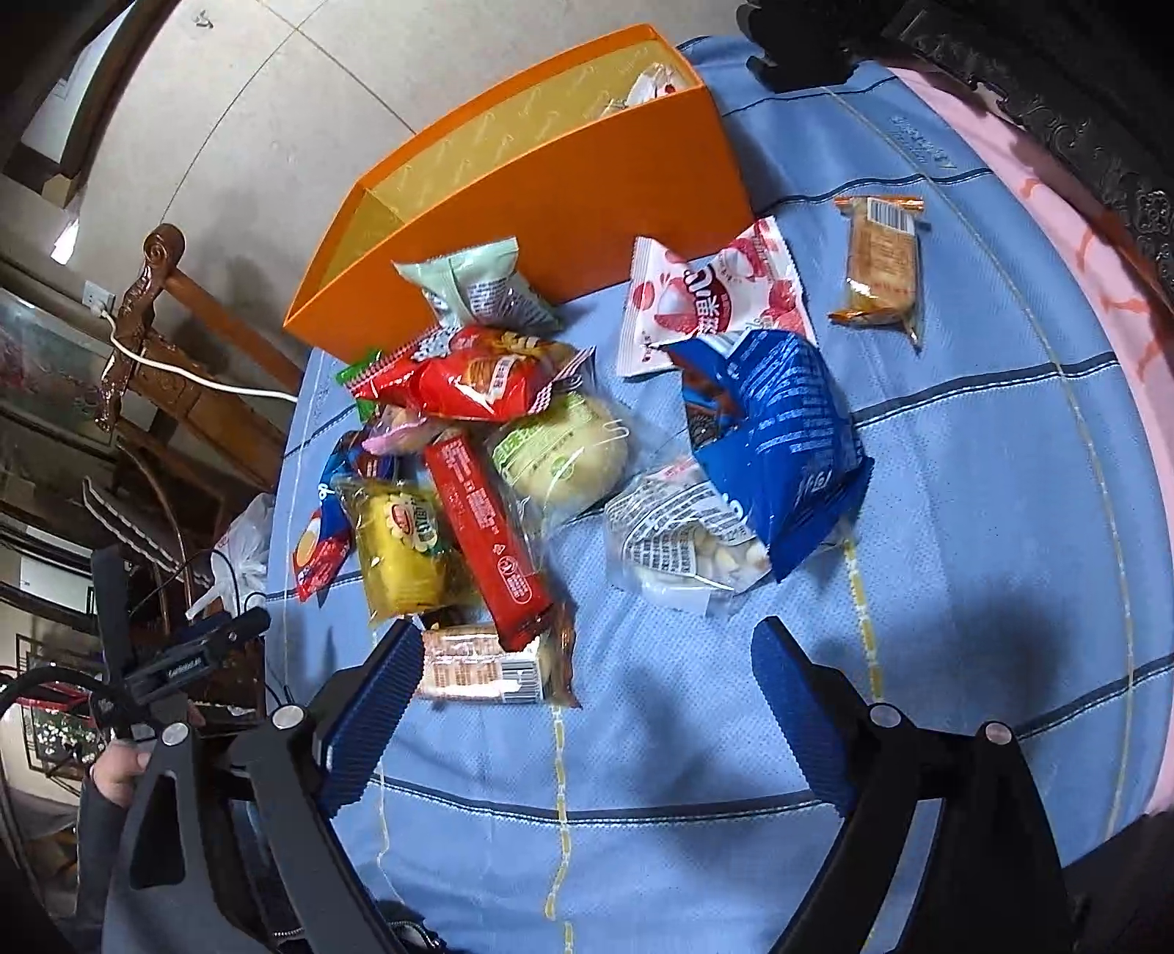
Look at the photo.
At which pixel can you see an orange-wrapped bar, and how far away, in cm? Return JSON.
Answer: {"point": [880, 263], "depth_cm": 17.2}
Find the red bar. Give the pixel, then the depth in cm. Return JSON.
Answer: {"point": [483, 536], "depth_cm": 21.9}
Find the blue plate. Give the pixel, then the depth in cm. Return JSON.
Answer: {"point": null, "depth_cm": null}
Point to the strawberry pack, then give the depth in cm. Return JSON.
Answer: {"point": [713, 301], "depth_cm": 21.7}
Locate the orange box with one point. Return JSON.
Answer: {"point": [558, 183]}
